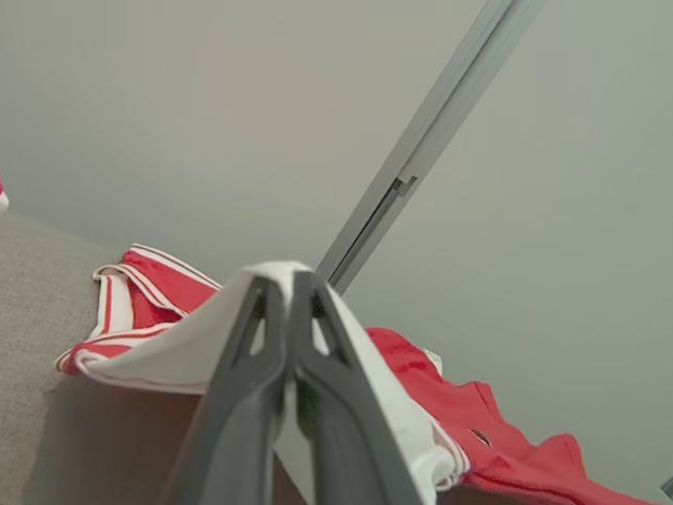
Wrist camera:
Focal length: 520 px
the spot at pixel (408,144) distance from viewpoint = 0.71 metres
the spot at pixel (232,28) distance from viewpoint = 0.58 metres
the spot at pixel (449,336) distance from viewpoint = 0.89 metres
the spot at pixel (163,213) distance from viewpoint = 0.68 metres
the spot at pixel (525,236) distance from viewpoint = 0.82 metres
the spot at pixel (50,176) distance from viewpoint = 0.62 metres
